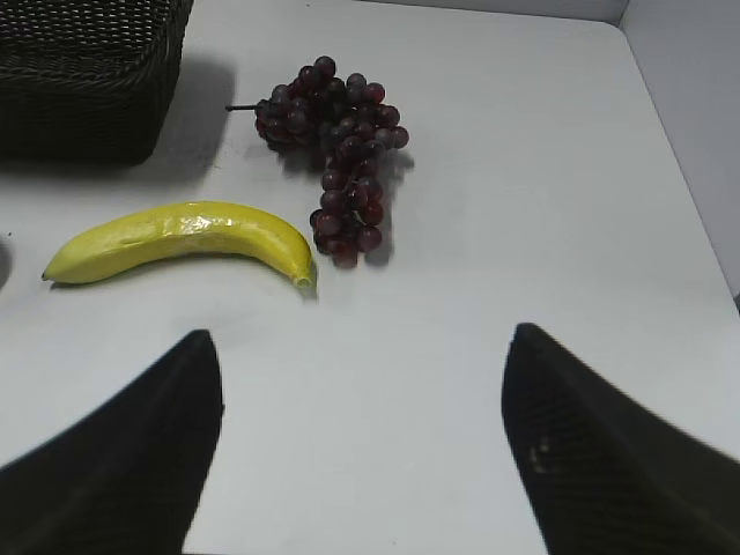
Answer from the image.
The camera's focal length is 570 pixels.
the grape seen at (x=368, y=236) forward distance from tips along the approach axis: 26 centimetres.
the yellow banana seen at (x=174, y=230) horizontal side vs hand: Left.
distance from camera to the yellow banana seen at (x=174, y=230): 38 centimetres.
